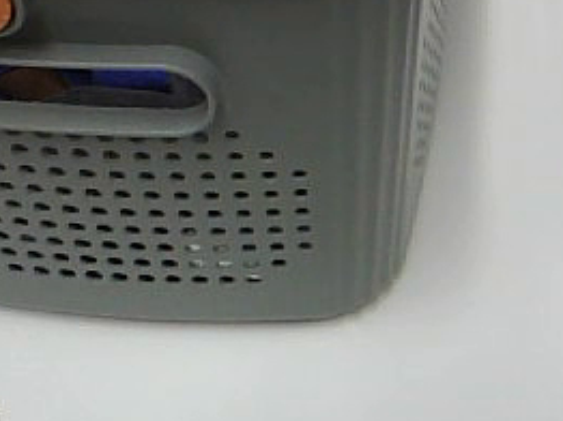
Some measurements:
Compute the depth of the spot at (x=181, y=56) in camera coordinates.
~31.1 centimetres

So how far away from us is the spot at (x=344, y=35) in this picture?
~31.0 centimetres

Depth estimate for the spot at (x=246, y=76), please.
~32.0 centimetres

Which lies at a shorter distance from the camera: the spot at (x=368, y=181) or the spot at (x=338, y=314)?
the spot at (x=368, y=181)

Measure the spot at (x=368, y=181) to the spot at (x=398, y=114), straight line.
~2.8 centimetres

i need the depth for the spot at (x=398, y=114)
~35.5 centimetres

From the viewpoint of this shot, is the spot at (x=420, y=99) under 16 centimetres away? (Y/N)
N

